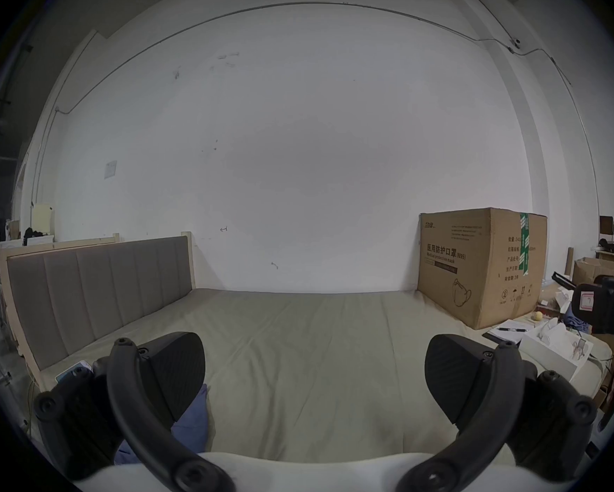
[INFO] the point at (260, 280) depth: 122.2 centimeters.
[INFO] camera range to the point at (340, 360): 54.1 centimeters.
[INFO] the point at (355, 140) camera distance: 110.8 centimeters.
[INFO] the point at (249, 382) distance from viewpoint: 43.6 centimeters.
[INFO] farther item, the point at (435, 220) vs the point at (366, 202): The point at (366, 202).
[INFO] the point at (367, 88) depth: 105.6 centimeters.
